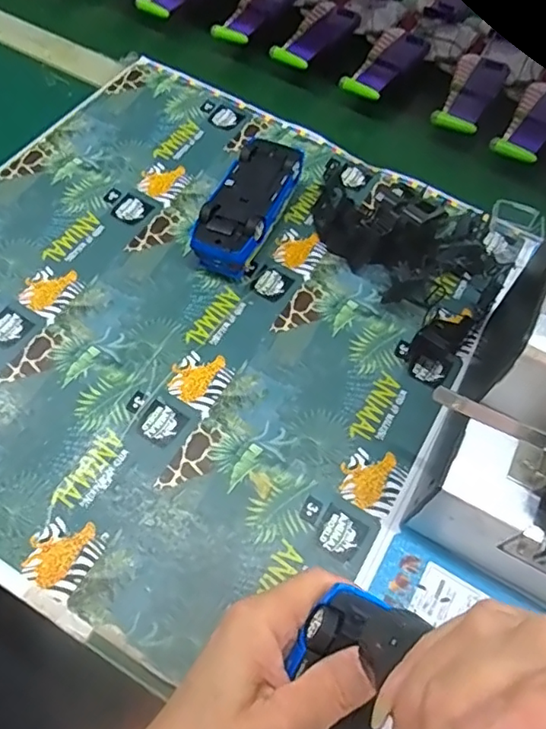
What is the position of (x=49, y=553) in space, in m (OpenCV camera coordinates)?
(-0.137, 0.116, 0.343)

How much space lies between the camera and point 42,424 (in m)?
0.383

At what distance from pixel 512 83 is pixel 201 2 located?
1.147 feet

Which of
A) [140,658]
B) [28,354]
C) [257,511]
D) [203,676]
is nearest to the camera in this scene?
[203,676]

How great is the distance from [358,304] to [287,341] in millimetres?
69

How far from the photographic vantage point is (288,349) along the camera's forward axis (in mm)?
426

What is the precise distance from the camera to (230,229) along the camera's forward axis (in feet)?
1.412

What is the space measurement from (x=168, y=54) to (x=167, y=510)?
524 millimetres

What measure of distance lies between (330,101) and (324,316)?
0.941 feet

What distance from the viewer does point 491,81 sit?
57.4 centimetres

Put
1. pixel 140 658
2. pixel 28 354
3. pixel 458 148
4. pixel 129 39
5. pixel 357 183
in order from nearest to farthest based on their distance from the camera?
pixel 140 658 → pixel 28 354 → pixel 357 183 → pixel 458 148 → pixel 129 39

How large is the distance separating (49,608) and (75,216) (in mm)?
309

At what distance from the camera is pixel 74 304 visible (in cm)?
43.2

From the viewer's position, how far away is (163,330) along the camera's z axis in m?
0.426

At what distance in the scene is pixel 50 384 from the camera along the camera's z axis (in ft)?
1.306

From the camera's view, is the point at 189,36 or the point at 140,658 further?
the point at 189,36

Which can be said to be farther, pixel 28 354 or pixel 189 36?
pixel 189 36

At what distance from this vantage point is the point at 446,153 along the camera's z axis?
22.93 inches

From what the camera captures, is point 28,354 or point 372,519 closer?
point 372,519

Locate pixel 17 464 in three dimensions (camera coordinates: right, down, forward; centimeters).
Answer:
(-16.8, 6.6, 36.8)

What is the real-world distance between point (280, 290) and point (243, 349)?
6.4 centimetres

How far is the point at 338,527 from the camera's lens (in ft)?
1.187

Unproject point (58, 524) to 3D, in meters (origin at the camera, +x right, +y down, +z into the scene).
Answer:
(-0.135, 0.101, 0.352)
